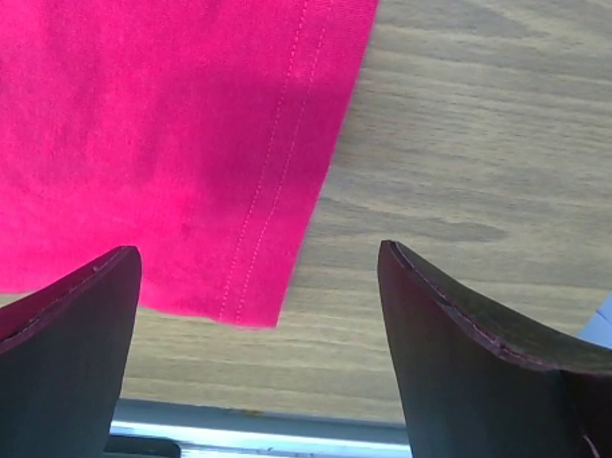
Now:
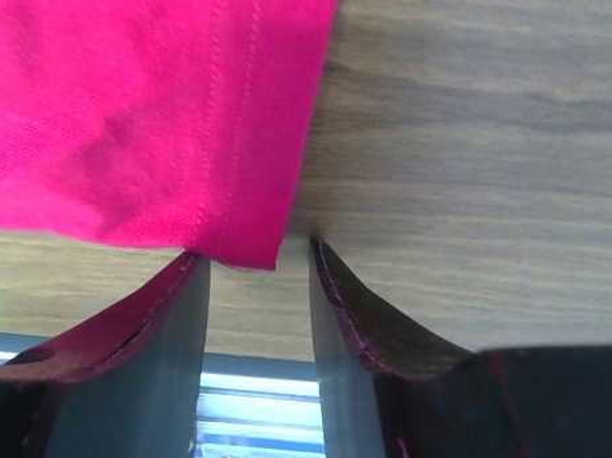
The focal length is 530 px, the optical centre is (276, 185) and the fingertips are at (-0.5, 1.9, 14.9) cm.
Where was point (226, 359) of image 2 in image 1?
[210, 412]
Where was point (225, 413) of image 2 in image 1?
out of view
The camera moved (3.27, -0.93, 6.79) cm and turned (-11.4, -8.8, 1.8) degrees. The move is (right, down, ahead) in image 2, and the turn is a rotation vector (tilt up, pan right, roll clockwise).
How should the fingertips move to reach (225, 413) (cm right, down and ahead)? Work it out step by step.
In image 1: out of view, so can't triangulate
Depth by eye ≈ 23.8 cm
Right of the camera = (x - centre x) · depth / focal length = (225 - 276) · 23.8 / 530 = -2.3 cm
Down from the camera = (y - centre y) · depth / focal length = (413 - 185) · 23.8 / 530 = 10.2 cm
Offset = (right, down, depth) - fingertips = (-2.3, 10.2, 23.8) - (-0.5, 1.9, 14.9) = (-1.8, 8.3, 8.9) cm
Between the fingers? no
